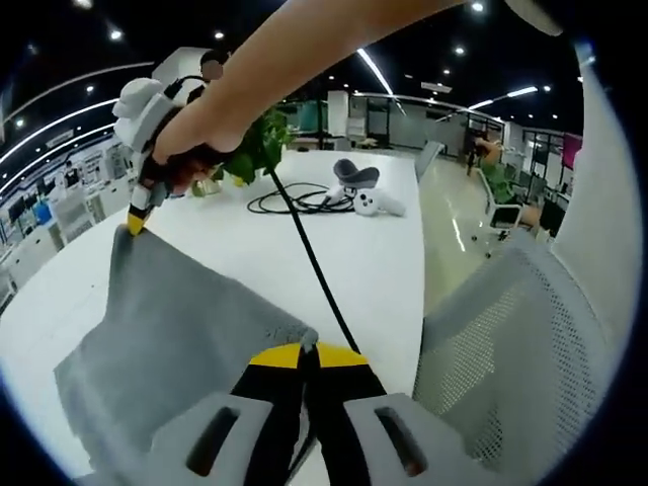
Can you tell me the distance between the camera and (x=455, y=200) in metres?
3.05

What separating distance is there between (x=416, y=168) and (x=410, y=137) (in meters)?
5.47

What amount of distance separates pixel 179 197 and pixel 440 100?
6963mm

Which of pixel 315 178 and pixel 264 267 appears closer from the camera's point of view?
pixel 264 267

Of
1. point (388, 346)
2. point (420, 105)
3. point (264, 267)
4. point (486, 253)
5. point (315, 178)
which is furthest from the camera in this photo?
point (420, 105)

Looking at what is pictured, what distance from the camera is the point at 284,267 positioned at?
1.161ft

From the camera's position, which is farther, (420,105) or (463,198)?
(420,105)

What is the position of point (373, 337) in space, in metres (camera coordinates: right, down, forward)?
(0.065, 0.109, 0.236)

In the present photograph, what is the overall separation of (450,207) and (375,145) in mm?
3760

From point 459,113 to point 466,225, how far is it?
476.1 centimetres

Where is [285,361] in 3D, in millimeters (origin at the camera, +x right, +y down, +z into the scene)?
(-16, 53, 89)

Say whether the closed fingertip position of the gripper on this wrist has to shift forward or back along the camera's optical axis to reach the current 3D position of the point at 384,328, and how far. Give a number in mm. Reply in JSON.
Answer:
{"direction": "forward", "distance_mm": 122}

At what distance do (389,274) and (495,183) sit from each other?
198.2 cm

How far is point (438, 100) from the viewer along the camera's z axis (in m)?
4.49

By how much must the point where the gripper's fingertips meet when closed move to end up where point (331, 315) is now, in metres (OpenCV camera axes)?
(0.019, 0.038, 0.143)

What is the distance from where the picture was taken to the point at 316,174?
0.90 m

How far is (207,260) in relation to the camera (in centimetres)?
36.8

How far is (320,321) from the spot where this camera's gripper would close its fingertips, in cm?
14.2

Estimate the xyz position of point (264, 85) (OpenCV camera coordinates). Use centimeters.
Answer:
(-4.0, -12.1, 12.3)

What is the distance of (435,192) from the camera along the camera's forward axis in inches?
131.77

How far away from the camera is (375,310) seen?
27.2 centimetres

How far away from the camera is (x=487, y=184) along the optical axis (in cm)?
146.1

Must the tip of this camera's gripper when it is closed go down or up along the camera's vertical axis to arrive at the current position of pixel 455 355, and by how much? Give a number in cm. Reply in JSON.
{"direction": "down", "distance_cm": 6.1}

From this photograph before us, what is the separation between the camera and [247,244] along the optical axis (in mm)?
415

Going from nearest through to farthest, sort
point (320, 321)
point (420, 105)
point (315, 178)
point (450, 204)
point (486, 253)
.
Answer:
point (320, 321), point (315, 178), point (486, 253), point (450, 204), point (420, 105)

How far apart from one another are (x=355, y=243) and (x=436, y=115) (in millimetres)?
6675

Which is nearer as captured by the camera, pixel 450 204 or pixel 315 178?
pixel 315 178
